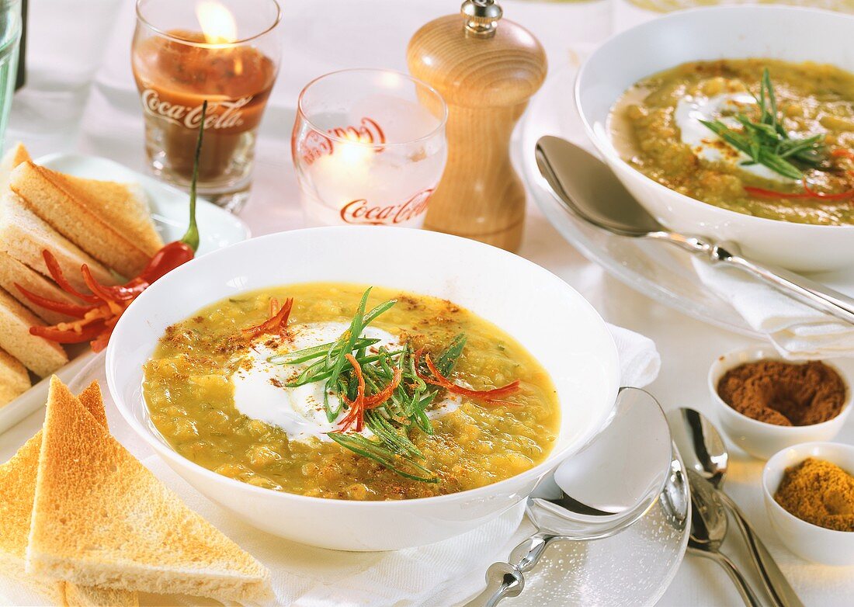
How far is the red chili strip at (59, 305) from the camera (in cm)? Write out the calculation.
Edge pixels: (16, 288), (94, 311)
Physical size: about 20.8 cm
Size in pixels = sqrt((94 - 16)^2 + (311 - 288)^2) = 81 px
Focal length: about 980 px
Distance = focal length * physical size / size in pixels = 980 * 20.8 / 81 = 251.7 cm
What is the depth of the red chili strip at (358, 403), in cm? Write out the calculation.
Edge pixels: (350, 354), (342, 431)
Physical size: about 15.0 cm
Size in pixels = sqrt((350 - 342)^2 + (431 - 354)^2) = 77 px
Distance = focal length * physical size / size in pixels = 980 * 15.0 / 77 = 190.9 cm
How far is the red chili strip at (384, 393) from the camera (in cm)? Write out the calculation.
Edge pixels: (363, 408), (401, 372)
Physical size: about 10.3 cm
Size in pixels = sqrt((401 - 363)^2 + (408 - 372)^2) = 52 px
Distance = focal length * physical size / size in pixels = 980 * 10.3 / 52 = 194.1 cm
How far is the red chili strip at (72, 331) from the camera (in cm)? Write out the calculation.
Edge pixels: (30, 333), (105, 326)
Physical size: about 18.8 cm
Size in pixels = sqrt((105 - 30)^2 + (333 - 326)^2) = 75 px
Distance = focal length * physical size / size in pixels = 980 * 18.8 / 75 = 245.7 cm
